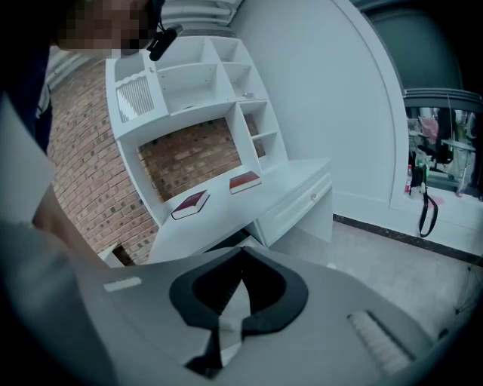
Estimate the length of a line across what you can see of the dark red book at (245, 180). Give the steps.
Real span ≈ 16.6 cm
Edge pixels: (229, 187), (258, 176)
Apparent span = √((258 - 229)² + (187 - 176)²) = 31 px
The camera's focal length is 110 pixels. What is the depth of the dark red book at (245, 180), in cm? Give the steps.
Distance from the camera = focal length × real span / apparent span = 110 × 16.6 / 31 = 58.9 cm
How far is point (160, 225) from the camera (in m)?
0.513
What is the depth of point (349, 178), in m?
0.744
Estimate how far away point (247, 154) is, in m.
0.811
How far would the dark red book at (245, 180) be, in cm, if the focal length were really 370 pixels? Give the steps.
Distance from the camera = focal length × real span / apparent span = 370 × 16.6 / 31 = 198.1 cm
